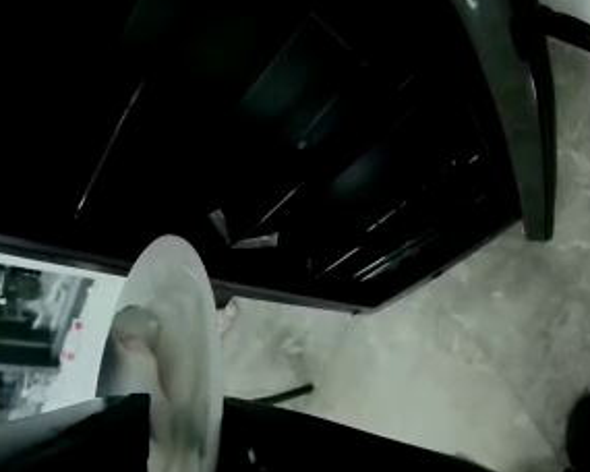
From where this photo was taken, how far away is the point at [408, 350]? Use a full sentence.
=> From the lens, the point at [408, 350] is about 670 mm away.
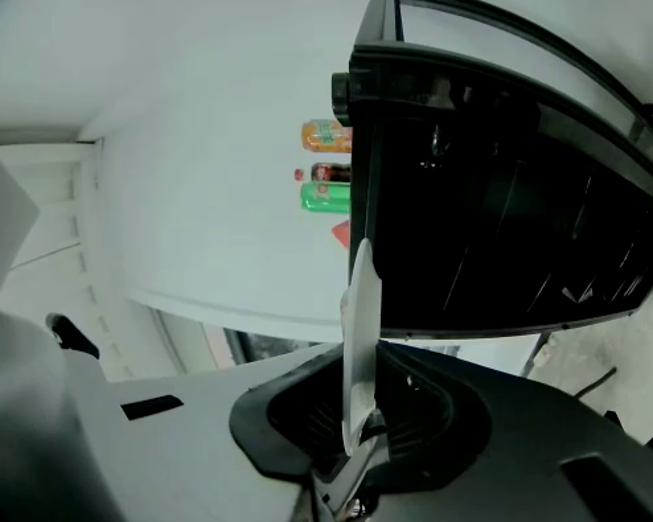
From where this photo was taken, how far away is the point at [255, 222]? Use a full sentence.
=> From the lens, the point at [255, 222] is about 637 mm away.
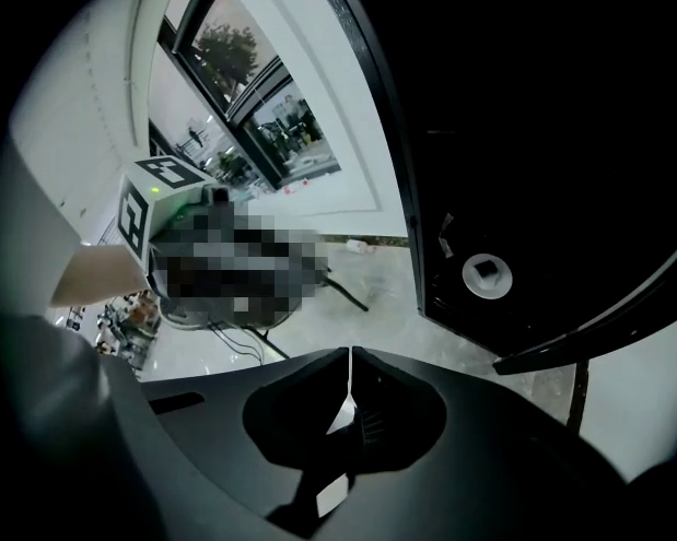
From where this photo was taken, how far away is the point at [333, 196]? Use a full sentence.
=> From the lens, the point at [333, 196] is about 840 mm away.
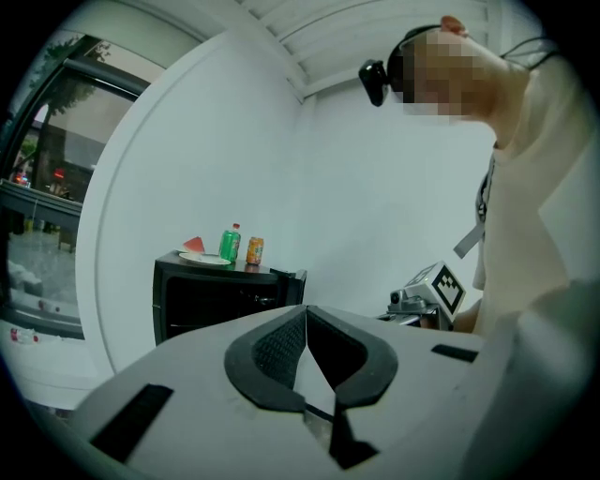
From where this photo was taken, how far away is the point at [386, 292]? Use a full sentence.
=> From the lens, the point at [386, 292] is about 574 mm away.
